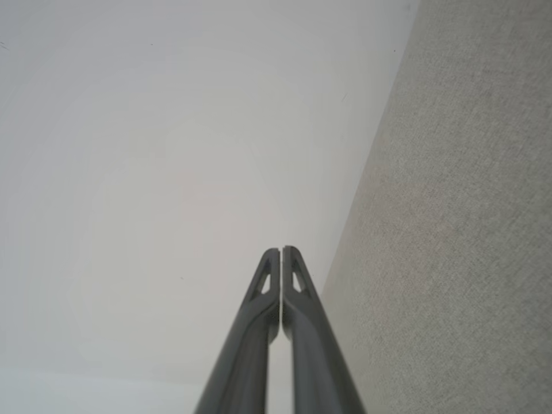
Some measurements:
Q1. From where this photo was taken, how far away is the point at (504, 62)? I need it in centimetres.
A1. 17.4 centimetres

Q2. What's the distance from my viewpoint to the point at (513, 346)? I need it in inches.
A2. 5.8 inches

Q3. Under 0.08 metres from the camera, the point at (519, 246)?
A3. Nope

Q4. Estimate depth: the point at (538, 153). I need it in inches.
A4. 5.7 inches

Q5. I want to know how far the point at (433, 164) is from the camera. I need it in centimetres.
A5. 23.3 centimetres

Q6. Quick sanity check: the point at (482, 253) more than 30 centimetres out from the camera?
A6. Nope

